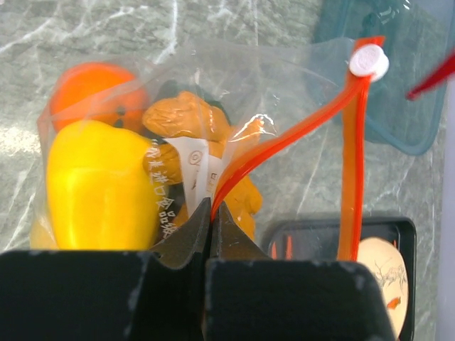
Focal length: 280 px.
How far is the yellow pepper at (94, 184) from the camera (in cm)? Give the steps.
Actual size ≈ 6.2 cm
Edge pixels: (46, 184), (157, 186)
Size in pixels = √((157 - 46)² + (186 - 184)²) = 111 px
Distance = focal length × actual size / size in pixels = 280 × 6.2 / 111 = 15.6 cm
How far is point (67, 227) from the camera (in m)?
0.153
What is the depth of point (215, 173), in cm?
15.7
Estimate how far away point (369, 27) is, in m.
0.468
